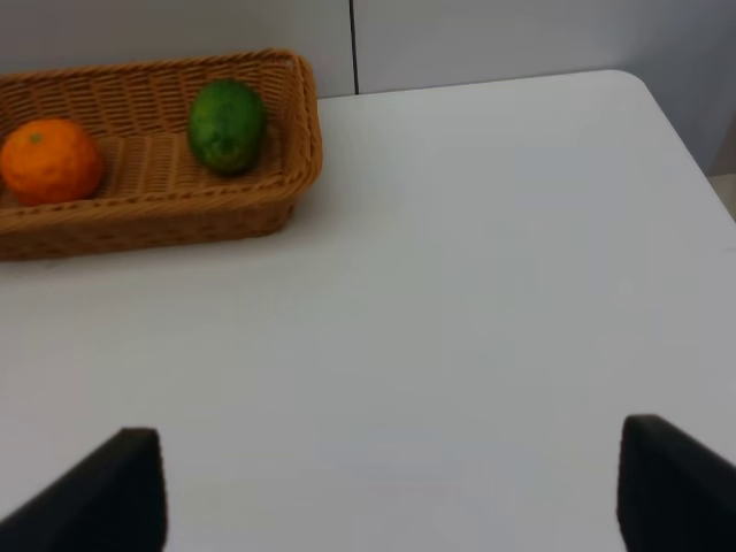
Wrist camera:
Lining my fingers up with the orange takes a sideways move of 21.9 cm left.
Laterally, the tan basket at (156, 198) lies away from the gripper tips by 13.8 cm left.
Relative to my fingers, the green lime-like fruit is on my left.
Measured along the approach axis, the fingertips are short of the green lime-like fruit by 39.4 cm.
